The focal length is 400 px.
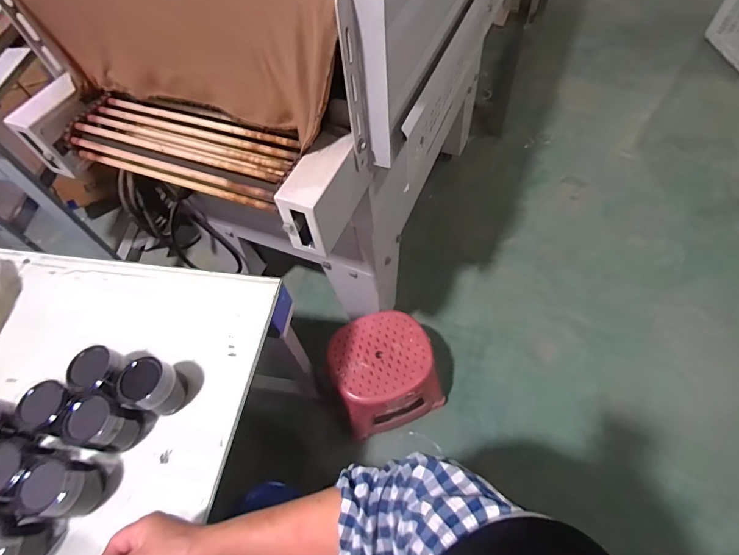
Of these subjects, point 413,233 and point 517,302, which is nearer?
point 517,302

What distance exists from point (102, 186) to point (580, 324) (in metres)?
1.731

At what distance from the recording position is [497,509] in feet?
0.866

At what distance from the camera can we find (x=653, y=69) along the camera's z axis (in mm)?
1819

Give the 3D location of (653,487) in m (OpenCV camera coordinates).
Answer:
(0.733, 0.544, 1.010)

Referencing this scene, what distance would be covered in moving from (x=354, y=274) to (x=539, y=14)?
1.801 metres

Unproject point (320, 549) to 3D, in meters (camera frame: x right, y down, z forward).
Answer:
(-0.044, 0.243, 0.348)

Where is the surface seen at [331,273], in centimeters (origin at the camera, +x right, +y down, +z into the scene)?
(-9.5, -0.9, 98.4)

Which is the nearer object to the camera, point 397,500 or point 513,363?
point 397,500

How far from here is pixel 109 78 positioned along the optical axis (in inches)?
26.01

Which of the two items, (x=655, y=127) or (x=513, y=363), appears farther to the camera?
(x=655, y=127)

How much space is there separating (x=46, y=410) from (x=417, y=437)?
0.835 metres

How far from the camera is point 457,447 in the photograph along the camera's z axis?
1.062 meters

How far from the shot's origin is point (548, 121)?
5.475ft

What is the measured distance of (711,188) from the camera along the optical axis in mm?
1399

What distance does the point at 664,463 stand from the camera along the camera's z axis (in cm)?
102.5

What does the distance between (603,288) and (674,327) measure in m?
0.232

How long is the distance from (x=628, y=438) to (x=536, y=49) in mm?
1779

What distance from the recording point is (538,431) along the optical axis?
1.033 metres

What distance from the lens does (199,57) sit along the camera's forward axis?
58.4 cm

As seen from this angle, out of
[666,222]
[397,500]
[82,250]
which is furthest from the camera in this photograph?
[82,250]

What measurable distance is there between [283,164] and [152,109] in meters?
0.288

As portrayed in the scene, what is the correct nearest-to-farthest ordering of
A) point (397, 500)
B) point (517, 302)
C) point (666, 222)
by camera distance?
1. point (397, 500)
2. point (517, 302)
3. point (666, 222)
